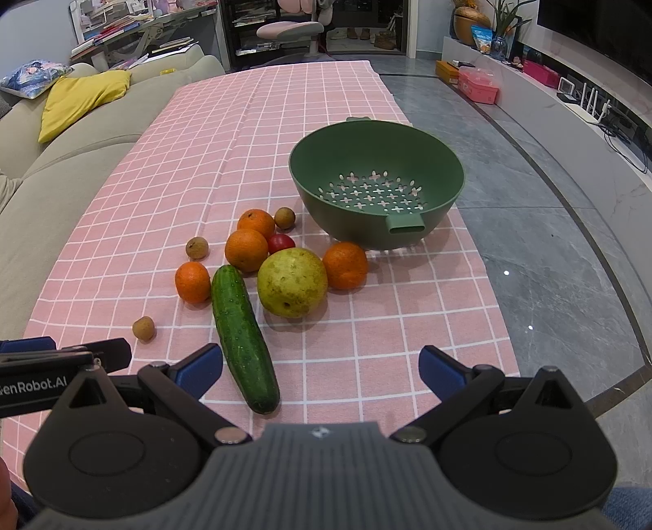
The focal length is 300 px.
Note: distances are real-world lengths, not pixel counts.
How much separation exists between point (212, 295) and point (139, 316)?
0.107 meters

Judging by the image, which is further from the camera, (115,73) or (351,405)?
(115,73)

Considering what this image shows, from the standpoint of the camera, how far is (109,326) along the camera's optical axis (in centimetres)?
29.6

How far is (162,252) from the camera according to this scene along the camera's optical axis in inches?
14.17

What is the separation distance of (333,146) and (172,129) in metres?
0.468

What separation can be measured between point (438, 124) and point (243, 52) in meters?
1.843

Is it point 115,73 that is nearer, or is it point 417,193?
point 417,193

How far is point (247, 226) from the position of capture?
0.333 m

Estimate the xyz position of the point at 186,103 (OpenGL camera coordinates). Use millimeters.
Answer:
(-387, 489, -712)

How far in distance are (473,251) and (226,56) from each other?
2.811 m

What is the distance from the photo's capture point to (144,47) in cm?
122.2

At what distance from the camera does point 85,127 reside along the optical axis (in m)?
0.742

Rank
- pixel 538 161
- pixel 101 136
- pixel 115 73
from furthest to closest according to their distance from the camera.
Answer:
pixel 538 161
pixel 115 73
pixel 101 136

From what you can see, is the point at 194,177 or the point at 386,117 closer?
the point at 194,177

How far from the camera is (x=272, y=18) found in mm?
1878

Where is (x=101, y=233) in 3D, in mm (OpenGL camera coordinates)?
(-359, 67, -400)

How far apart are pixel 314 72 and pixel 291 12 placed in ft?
5.913

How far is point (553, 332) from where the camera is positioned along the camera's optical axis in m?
0.671

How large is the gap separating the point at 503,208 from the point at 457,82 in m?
1.469

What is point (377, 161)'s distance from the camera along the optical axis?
40.6 centimetres

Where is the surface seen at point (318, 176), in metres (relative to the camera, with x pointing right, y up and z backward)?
(-0.004, 0.129, -0.388)

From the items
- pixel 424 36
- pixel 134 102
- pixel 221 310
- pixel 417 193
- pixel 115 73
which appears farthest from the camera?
pixel 424 36

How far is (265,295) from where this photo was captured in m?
0.260
